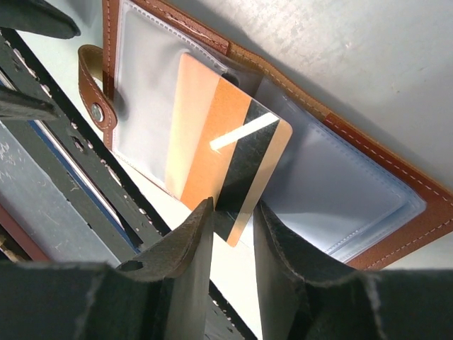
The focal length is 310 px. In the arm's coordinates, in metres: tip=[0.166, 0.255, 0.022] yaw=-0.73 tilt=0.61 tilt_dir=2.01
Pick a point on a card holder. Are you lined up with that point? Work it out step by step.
Card holder: pixel (420, 212)
Where the gripper would land if lowered vertically: (232, 204)
Error right in the image ≈ 0.073 m
Error up in the image ≈ 0.028 m (measured parallel to the ground, though from here the point appears below the landing spot)
Image right, in the arm's axes = (cos(yaw), sin(yaw)) = (cos(-0.73), sin(-0.73)) = (0.745, -0.667)
Image up, in the arm's axes = (-sin(yaw), cos(yaw)) = (0.667, 0.745)
Move = error right × image right + error up × image up = 0.073 × (0.745, -0.667) + 0.028 × (0.667, 0.745) = (0.073, -0.028) m
Goal = tip + move = (0.166, 0.255) + (0.073, -0.028) = (0.239, 0.227) m
Distance to move = √(0.073² + (-0.028)²) = 0.078 m
Lined up (within 0.02 m)? 0.078 ≥ 0.02, so no
